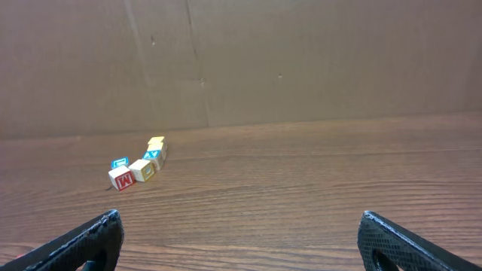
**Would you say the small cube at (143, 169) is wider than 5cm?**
No

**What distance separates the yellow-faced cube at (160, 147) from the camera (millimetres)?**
512mm

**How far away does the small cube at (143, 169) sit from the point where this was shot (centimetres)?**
44.9cm

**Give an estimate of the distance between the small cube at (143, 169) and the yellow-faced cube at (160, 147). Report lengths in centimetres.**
7.4cm

